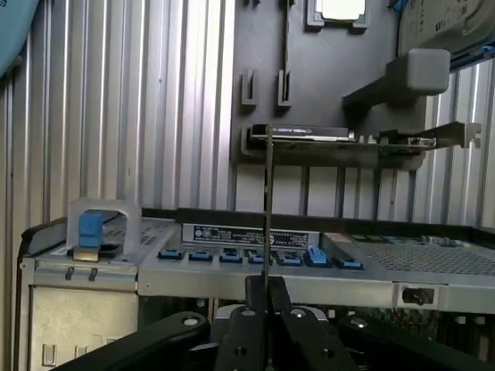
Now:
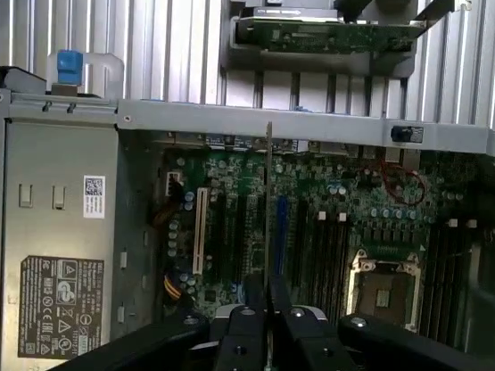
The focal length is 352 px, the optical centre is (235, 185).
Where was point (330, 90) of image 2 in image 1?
[339, 181]
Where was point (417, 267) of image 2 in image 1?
hidden
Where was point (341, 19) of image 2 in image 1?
[351, 136]
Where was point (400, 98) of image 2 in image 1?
[409, 186]
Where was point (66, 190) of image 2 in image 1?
[88, 349]
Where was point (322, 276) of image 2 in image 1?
hidden
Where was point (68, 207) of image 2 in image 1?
hidden
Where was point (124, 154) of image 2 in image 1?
[143, 306]
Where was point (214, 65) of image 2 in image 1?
[225, 160]
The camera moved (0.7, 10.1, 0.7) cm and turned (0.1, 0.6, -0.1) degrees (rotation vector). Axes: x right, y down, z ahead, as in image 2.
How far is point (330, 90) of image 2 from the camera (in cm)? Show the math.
Same point in image 1: (339, 181)
Lens distortion: small
Without the rotation = (339, 181) rotated by (-0.1, -0.6, 0.1) degrees = (335, 182)
Shift in y = 182 − 90 = 92 px
Pixels from centre = 182 − 185 = -3 px
Depth = (focal length × move down − pixels from centre × move ahead) / shift = (352 × 10.1 − (-3) × 0.7) / 92 = (3555.2 − (-2.1)) / 92 = 3557.3 / 92 = 38.7 cm
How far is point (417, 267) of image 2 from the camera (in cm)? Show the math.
Same point in image 1: hidden, so can't triangulate
Estimated depth ≈ 37.3 cm
